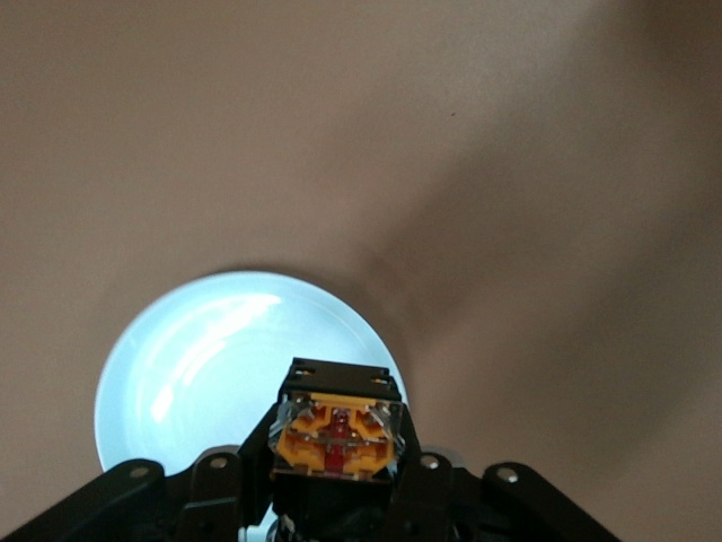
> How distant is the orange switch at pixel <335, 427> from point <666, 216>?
Around 26.8 cm.
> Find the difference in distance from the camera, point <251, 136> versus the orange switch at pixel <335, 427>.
Around 13.4 cm.
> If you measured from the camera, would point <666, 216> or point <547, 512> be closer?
Point <547, 512>.
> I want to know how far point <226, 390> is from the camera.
Around 27.3 cm.
